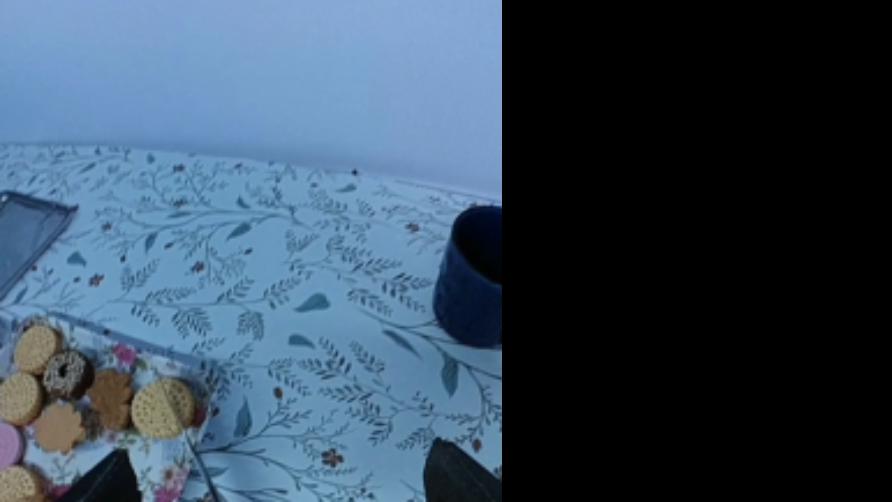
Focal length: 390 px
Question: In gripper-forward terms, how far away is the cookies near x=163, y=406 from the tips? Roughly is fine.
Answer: 0.13 metres.

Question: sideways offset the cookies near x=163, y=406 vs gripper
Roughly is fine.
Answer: 0.08 metres to the left.

